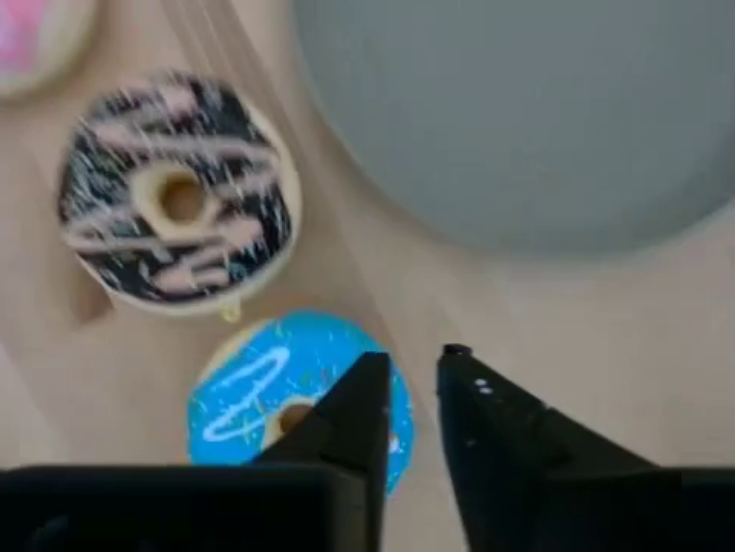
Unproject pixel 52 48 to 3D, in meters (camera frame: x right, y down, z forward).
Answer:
(-0.111, -0.080, 0.172)

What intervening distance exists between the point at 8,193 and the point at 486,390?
7.91 inches

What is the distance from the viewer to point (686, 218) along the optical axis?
19.9 centimetres

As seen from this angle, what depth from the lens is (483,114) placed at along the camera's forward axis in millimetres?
194

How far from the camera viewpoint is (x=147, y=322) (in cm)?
19.8

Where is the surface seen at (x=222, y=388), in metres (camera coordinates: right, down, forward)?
(-0.051, 0.039, 0.172)

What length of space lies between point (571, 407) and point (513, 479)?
0.17m

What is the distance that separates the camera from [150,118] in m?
0.17

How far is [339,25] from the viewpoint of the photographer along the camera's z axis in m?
0.19

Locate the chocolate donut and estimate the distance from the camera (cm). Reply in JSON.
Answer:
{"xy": [173, 193], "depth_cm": 18.6}

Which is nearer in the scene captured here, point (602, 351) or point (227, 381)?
point (227, 381)

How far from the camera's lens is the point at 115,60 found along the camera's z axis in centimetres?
18.8

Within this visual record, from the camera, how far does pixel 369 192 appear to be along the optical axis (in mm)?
197

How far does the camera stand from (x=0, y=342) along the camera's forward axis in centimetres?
19.6

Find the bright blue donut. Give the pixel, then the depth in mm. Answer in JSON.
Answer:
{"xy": [262, 402], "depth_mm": 173}

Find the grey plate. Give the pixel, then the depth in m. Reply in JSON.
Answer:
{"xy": [564, 106], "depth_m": 0.196}

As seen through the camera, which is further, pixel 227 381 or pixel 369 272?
pixel 369 272

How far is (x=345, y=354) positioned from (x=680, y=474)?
0.15m

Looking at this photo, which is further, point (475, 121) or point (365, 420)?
point (475, 121)

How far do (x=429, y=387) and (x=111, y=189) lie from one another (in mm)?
143
